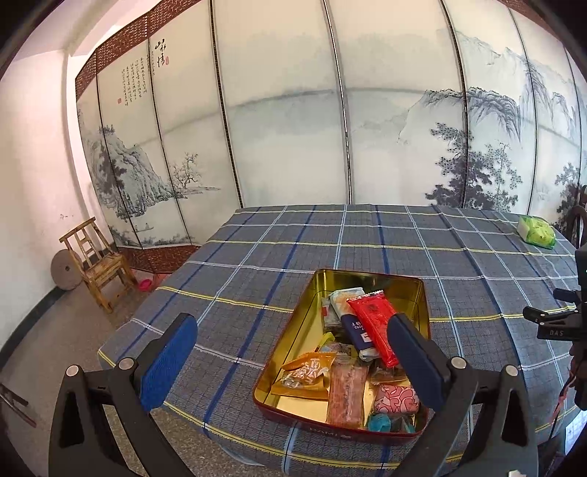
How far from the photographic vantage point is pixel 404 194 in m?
0.806

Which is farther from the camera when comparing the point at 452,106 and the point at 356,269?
the point at 452,106

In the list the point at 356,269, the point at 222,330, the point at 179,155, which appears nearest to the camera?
the point at 222,330

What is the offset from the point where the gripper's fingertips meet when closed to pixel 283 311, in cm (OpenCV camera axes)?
(-1.3, 6.6, 22.9)

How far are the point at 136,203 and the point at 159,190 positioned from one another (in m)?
0.266

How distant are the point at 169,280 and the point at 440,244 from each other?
0.653 metres

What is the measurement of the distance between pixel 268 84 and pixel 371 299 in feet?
2.821

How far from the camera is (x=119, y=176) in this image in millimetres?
1149

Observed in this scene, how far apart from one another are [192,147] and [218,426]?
113.7 cm

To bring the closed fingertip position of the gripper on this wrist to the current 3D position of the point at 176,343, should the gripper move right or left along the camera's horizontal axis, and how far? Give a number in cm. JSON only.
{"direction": "left", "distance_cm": 4.9}

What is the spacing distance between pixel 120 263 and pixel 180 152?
3.517 feet

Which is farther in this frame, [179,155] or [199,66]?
[179,155]

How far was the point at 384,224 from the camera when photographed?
583mm

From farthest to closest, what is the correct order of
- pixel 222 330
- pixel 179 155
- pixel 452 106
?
pixel 179 155
pixel 452 106
pixel 222 330

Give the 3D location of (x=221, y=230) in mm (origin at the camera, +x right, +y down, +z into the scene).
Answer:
(-222, -60, 689)

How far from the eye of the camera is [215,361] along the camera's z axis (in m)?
0.282

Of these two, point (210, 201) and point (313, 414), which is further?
point (210, 201)

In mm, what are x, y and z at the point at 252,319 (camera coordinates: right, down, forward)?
(-65, 113, 350)

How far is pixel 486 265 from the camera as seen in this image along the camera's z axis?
0.361 m

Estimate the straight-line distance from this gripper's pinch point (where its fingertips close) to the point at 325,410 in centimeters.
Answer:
17.0

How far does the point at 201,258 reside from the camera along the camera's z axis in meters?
0.549

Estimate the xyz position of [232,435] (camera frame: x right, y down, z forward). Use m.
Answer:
(-0.069, 0.213, 0.187)

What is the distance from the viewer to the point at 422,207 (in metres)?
0.667

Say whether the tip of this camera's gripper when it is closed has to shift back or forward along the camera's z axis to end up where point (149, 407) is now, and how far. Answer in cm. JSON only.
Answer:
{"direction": "back", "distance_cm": 7.7}

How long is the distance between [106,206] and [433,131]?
216.2cm

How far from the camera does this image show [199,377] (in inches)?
10.08

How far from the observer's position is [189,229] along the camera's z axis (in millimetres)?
1295
